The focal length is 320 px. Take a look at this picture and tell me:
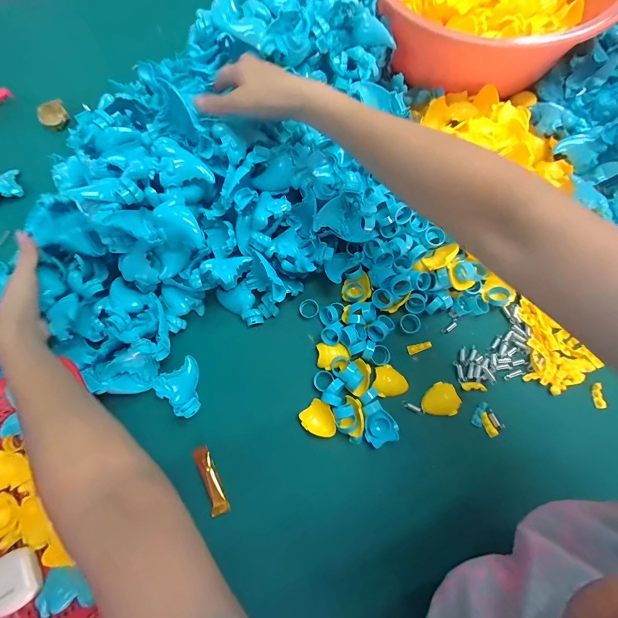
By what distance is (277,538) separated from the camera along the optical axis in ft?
1.254

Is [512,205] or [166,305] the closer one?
[512,205]

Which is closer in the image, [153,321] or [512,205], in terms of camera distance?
[512,205]

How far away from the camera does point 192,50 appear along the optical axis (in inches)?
16.92

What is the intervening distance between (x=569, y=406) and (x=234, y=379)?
1.377ft

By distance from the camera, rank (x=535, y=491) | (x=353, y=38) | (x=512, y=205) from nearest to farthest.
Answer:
(x=512, y=205)
(x=535, y=491)
(x=353, y=38)

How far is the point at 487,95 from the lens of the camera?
0.461 metres

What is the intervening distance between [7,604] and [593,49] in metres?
1.058

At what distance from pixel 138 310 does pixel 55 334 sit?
0.094m

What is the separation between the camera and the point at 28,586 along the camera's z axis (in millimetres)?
342

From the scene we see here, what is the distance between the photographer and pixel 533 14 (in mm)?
481

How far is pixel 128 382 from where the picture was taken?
401 millimetres

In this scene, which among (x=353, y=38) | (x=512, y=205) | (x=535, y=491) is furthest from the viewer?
(x=353, y=38)

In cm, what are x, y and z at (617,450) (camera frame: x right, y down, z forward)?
(34.9, 16.0, 36.5)

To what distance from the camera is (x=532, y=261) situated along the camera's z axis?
223mm

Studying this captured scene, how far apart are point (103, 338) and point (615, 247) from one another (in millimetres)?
521

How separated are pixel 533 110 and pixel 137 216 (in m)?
0.589

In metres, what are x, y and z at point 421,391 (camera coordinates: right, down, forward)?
(0.140, 0.103, 0.403)

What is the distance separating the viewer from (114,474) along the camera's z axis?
0.763 ft

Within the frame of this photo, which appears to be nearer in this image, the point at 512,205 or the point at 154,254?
the point at 512,205

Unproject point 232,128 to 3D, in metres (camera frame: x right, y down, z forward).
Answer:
(-0.087, -0.206, 0.369)

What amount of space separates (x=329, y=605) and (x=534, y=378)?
0.356 metres

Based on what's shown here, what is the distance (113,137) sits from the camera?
0.385m
